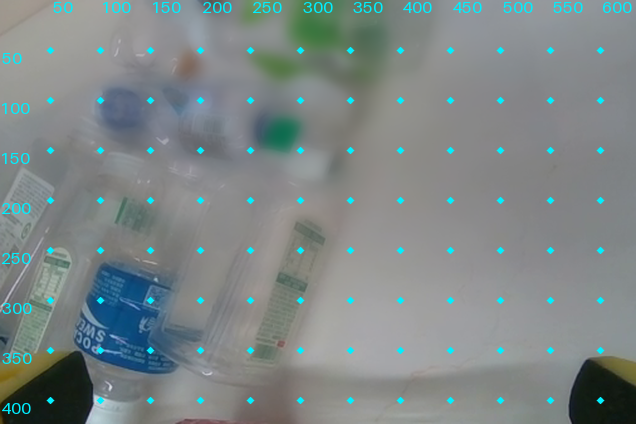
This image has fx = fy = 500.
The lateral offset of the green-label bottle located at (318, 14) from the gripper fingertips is 0.2 in to the left.
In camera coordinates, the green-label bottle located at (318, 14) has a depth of 10.4 in.
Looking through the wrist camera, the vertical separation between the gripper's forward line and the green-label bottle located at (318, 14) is 1.7 in up.
